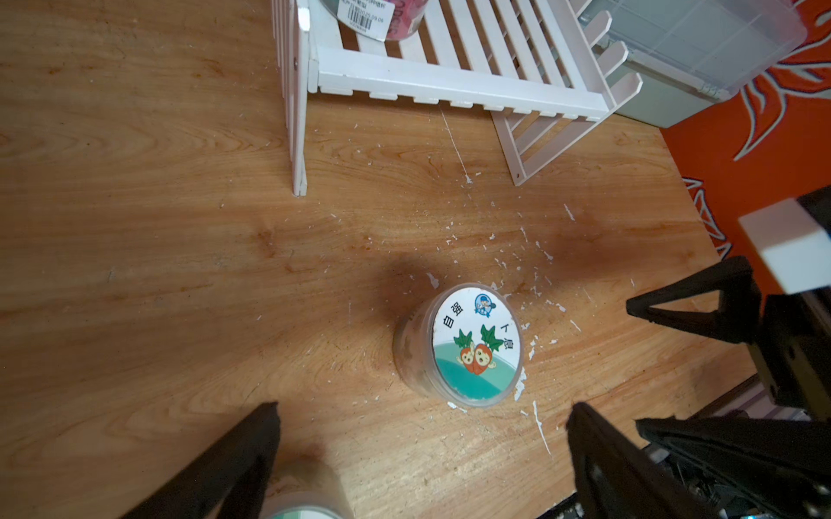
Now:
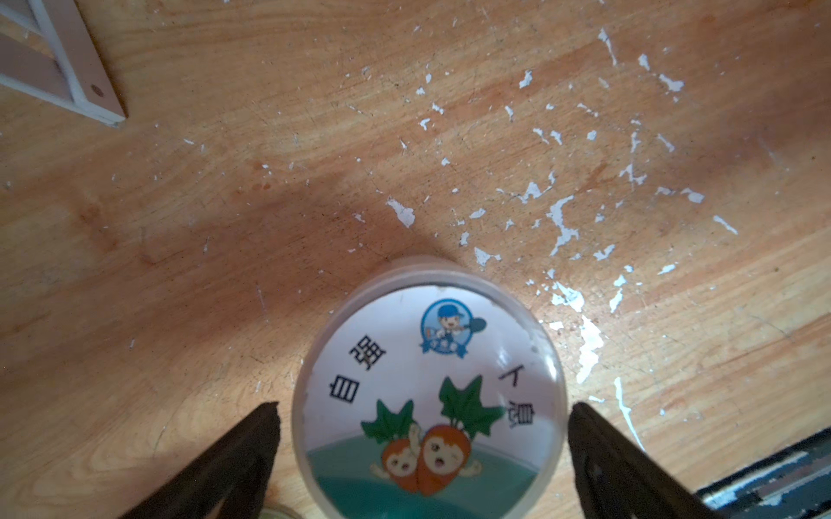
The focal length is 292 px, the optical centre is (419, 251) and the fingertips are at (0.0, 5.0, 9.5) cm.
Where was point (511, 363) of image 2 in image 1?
[504, 322]
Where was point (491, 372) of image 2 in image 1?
[498, 325]
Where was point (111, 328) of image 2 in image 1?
[249, 304]
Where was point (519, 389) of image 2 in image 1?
[507, 333]
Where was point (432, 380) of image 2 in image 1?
[478, 324]
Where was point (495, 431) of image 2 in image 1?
[500, 350]
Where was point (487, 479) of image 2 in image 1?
[497, 370]
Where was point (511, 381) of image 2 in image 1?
[504, 330]
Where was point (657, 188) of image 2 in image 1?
[546, 300]
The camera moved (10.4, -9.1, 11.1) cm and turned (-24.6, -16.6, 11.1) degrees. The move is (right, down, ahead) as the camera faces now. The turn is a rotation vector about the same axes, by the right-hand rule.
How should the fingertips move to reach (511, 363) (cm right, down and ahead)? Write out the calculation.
Match in image 1: (504, 322)
Lens distortion: small
Without the rotation = (504, 322) rotated by (24.6, 16.6, -11.1) degrees = (610, 166)
Shift in y = 166 - 363 = -197 px
Pixels from centre = 166 - 251 = -85 px
Depth = (focal length * move down - pixels from centre * move ahead) / shift = (292 * (-9.1) - (-85) * 11.1) / (-197) = (-2657.2 - (-943.5)) / (-197) = -1713.7 / (-197) = 8.7 cm
Right of the camera ≈ 2.7 cm
Down from the camera ≈ 3.2 cm
Offset = (right, down, depth) - fingertips = (2.7, 3.2, 8.7) - (0.0, 5.0, 9.5) = (2.7, -1.8, -0.8) cm
Between the fingers? no
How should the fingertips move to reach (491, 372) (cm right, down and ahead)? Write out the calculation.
Match in image 1: (498, 325)
Lens distortion: small
Without the rotation = (498, 325) rotated by (24.6, 16.6, -11.1) degrees = (602, 171)
Shift in y = 171 - 372 = -201 px
Pixels from centre = 171 - 251 = -80 px
Depth = (focal length * move down - pixels from centre * move ahead) / shift = (292 * (-9.1) - (-80) * 11.1) / (-201) = (-2657.2 - (-888)) / (-201) = -1769.2 / (-201) = 8.8 cm
Right of the camera ≈ 2.2 cm
Down from the camera ≈ 3.4 cm
Offset = (right, down, depth) - fingertips = (2.2, 3.4, 8.8) - (0.0, 5.0, 9.5) = (2.2, -1.6, -0.7) cm
Between the fingers? maybe
